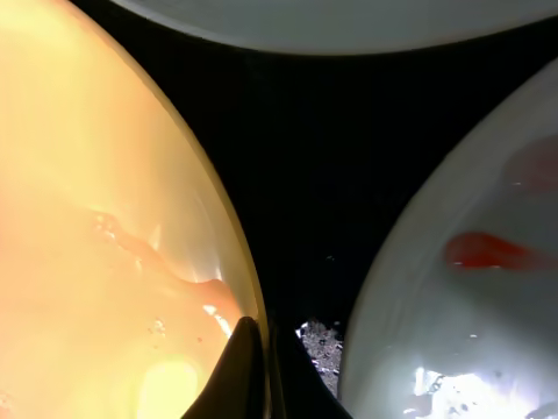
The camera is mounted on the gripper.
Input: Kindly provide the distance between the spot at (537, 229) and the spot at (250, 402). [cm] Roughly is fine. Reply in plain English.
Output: Going straight from the spot at (537, 229) to the spot at (250, 402) covers 7 centimeters.
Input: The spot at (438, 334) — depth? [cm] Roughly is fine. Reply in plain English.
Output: From the lens, the spot at (438, 334) is about 10 centimeters away.
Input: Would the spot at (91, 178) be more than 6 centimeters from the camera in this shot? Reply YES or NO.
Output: YES
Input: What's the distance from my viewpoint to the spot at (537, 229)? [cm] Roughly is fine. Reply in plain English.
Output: The spot at (537, 229) lies at roughly 9 centimeters from the camera.
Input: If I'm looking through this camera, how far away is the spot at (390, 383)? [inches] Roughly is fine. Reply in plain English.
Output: The z-distance from the camera to the spot at (390, 383) is 4 inches.
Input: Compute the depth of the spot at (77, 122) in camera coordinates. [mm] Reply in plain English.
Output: In this image, the depth of the spot at (77, 122) is roughly 107 millimeters.
